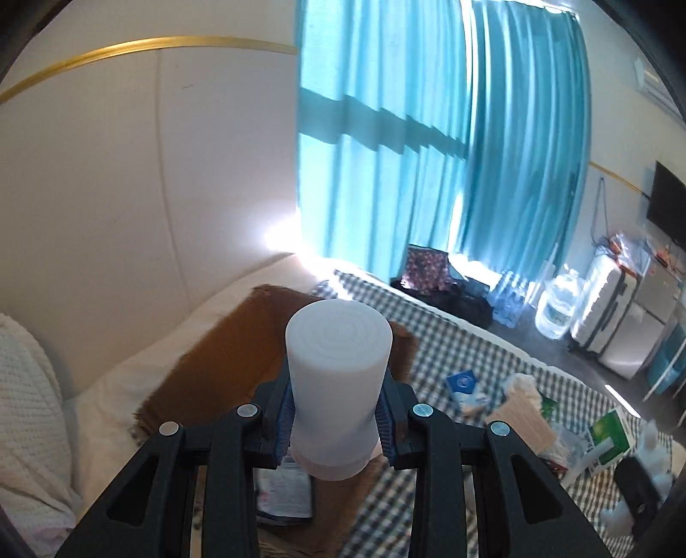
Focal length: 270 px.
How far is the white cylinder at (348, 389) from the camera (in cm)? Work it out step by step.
Physical span ≈ 2.9 cm
Edge pixels: (292, 389), (380, 389)
Span in pixels = 380 - 292 = 88 px
Distance = focal length * physical span / span in pixels = 270 * 2.9 / 88 = 8.9 cm
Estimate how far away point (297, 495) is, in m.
0.24
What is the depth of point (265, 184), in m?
0.53
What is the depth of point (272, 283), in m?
0.59
